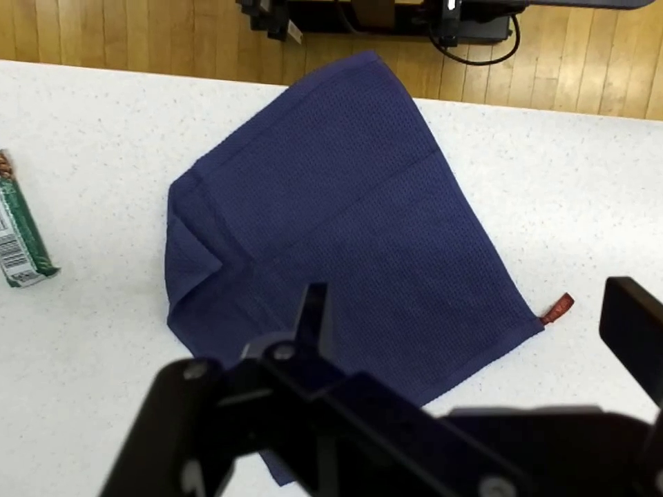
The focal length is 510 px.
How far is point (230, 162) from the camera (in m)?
0.493
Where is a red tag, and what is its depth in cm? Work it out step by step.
Location: (557, 309)
Edge pixels: (542, 324), (571, 297)
Apparent span = sqrt((571 - 542)^2 + (324 - 297)^2) = 40 px
Actual span ≈ 3.9 cm
Distance = focal length * actual span / apparent span = 510 * 3.9 / 40 = 49.7 cm
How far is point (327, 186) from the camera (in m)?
0.496
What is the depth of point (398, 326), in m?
0.528
